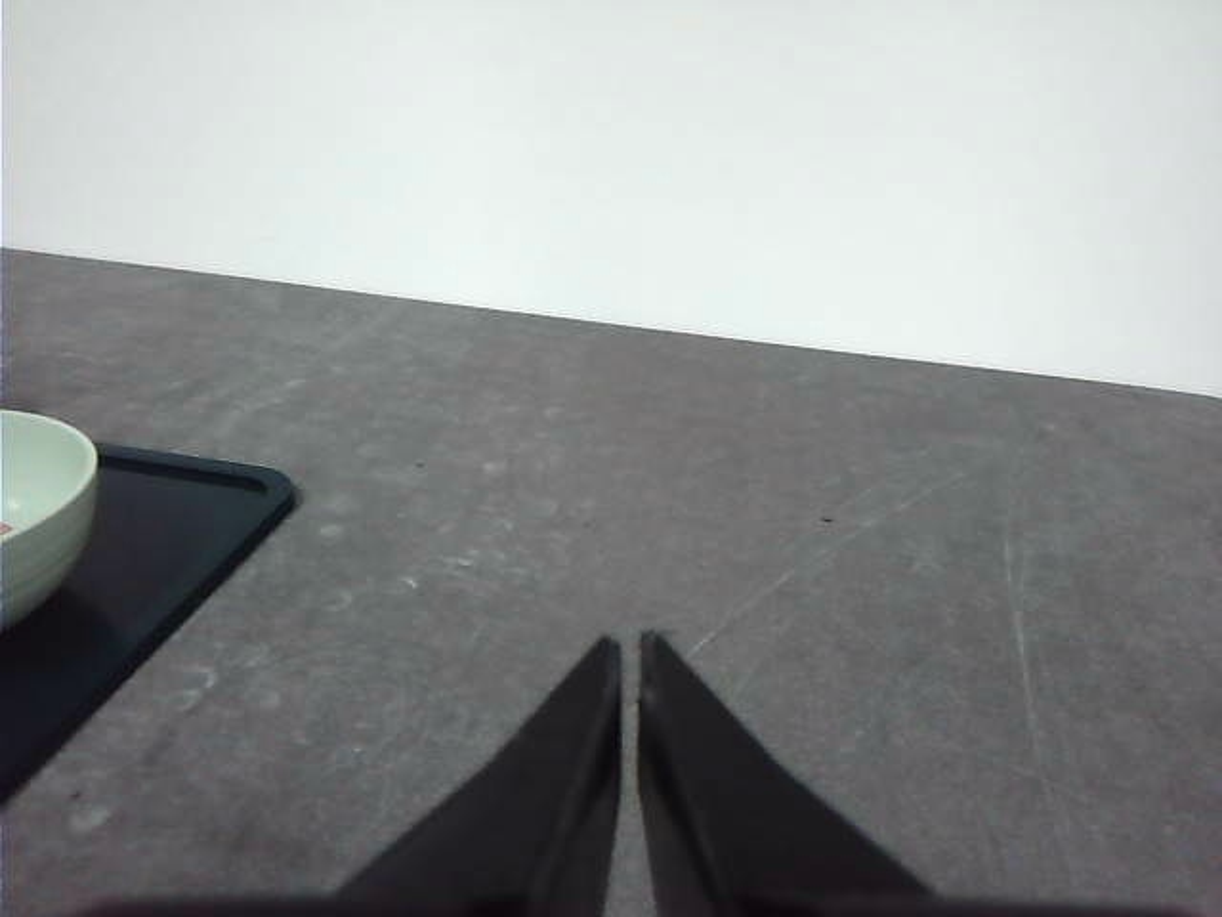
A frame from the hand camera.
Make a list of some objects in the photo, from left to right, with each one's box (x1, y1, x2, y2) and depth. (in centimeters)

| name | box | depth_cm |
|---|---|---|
| black tray | [0, 445, 294, 802] | 39.7 |
| light green bowl | [0, 411, 97, 630] | 35.0 |

